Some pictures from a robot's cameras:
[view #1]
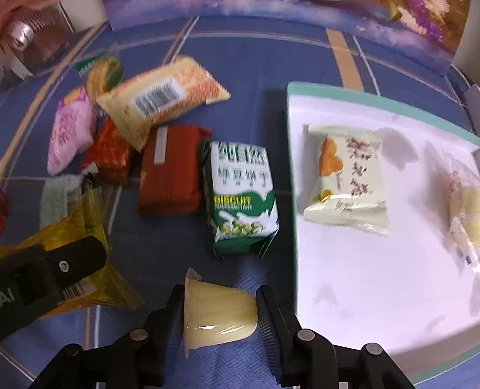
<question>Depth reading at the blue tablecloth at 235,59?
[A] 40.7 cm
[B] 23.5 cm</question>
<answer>[B] 23.5 cm</answer>
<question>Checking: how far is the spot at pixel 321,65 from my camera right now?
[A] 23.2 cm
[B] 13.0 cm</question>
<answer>[A] 23.2 cm</answer>
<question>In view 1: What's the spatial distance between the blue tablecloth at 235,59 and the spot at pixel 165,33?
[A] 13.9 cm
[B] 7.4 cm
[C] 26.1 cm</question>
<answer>[A] 13.9 cm</answer>
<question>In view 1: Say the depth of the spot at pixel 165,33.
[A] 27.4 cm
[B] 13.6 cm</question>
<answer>[A] 27.4 cm</answer>
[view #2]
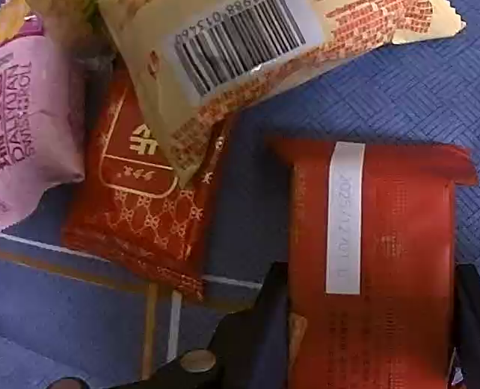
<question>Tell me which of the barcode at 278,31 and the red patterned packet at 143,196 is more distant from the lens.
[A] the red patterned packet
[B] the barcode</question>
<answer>[A] the red patterned packet</answer>
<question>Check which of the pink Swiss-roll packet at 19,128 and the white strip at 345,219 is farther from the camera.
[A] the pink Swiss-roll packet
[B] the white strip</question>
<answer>[A] the pink Swiss-roll packet</answer>
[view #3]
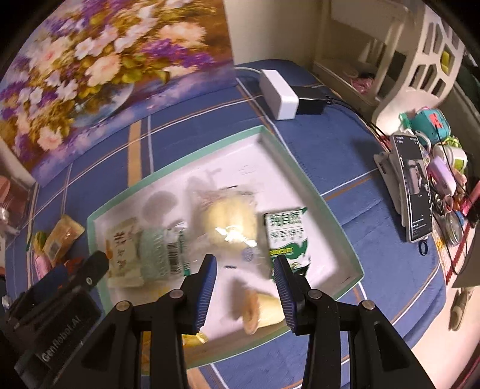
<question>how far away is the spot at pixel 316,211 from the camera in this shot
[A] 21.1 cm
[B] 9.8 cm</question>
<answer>[A] 21.1 cm</answer>
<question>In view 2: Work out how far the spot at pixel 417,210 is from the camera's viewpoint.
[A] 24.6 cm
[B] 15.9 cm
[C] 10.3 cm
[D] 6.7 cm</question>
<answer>[C] 10.3 cm</answer>
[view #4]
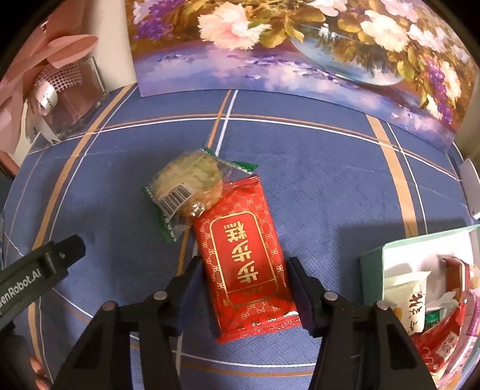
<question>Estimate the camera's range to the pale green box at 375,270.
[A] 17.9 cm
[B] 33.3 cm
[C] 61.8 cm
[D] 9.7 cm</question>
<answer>[D] 9.7 cm</answer>
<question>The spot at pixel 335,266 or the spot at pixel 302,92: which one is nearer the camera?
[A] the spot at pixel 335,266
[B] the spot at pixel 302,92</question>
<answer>[A] the spot at pixel 335,266</answer>
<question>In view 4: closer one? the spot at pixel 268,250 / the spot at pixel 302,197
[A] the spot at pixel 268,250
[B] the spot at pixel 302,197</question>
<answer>[A] the spot at pixel 268,250</answer>
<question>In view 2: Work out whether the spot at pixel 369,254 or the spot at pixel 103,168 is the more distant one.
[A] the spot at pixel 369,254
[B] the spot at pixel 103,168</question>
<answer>[B] the spot at pixel 103,168</answer>
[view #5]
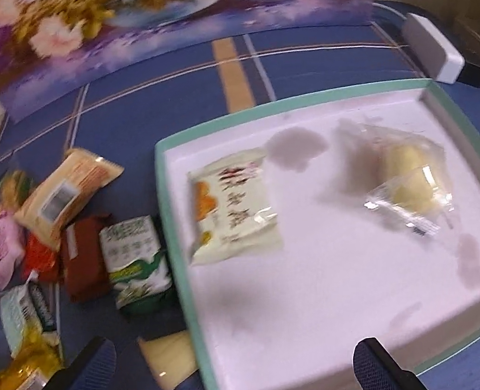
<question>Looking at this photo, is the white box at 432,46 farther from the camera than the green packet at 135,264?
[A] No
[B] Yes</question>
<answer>[B] Yes</answer>
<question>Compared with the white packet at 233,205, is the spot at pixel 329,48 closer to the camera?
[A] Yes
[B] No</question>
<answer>[B] No</answer>
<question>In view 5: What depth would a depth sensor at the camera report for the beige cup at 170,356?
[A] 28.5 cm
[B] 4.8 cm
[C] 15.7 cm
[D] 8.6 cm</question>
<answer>[C] 15.7 cm</answer>
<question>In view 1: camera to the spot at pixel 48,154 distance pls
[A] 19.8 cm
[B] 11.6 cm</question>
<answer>[A] 19.8 cm</answer>
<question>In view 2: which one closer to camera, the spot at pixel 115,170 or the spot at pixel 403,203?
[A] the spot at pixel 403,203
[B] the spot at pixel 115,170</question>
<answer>[A] the spot at pixel 403,203</answer>
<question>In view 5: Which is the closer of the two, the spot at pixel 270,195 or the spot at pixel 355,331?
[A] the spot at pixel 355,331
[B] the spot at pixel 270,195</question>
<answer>[A] the spot at pixel 355,331</answer>
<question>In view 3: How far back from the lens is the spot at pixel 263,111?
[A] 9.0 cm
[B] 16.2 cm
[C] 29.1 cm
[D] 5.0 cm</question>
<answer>[C] 29.1 cm</answer>
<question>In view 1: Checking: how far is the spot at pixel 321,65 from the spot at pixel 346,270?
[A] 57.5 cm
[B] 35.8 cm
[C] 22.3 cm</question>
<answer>[C] 22.3 cm</answer>
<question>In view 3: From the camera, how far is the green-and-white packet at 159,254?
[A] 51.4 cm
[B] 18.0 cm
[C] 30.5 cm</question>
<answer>[B] 18.0 cm</answer>
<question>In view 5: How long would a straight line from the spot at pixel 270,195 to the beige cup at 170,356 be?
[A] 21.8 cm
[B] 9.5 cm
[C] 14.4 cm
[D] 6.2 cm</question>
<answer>[C] 14.4 cm</answer>
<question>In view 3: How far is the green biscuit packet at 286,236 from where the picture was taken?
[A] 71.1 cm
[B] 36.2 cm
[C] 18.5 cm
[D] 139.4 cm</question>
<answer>[C] 18.5 cm</answer>
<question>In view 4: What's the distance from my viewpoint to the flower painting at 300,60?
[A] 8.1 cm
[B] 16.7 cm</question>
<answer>[B] 16.7 cm</answer>
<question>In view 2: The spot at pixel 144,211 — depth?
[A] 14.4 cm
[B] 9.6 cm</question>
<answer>[A] 14.4 cm</answer>
